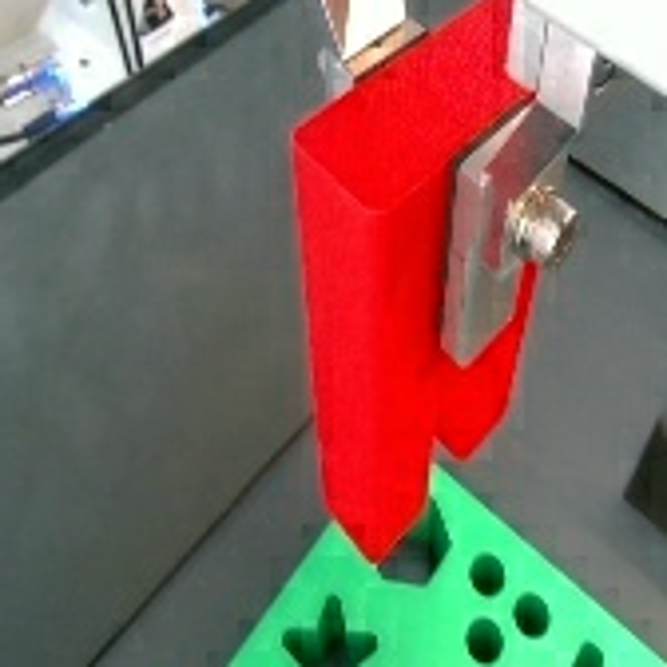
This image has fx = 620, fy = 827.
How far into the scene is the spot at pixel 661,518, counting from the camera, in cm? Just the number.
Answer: 41.7
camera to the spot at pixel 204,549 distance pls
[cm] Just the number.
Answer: 44.4
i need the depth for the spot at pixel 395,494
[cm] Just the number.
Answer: 17.9
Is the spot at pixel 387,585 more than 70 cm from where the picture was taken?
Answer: no
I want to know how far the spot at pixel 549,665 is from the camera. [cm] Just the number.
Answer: 33.5
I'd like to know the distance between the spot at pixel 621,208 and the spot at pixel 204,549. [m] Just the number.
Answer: 0.452
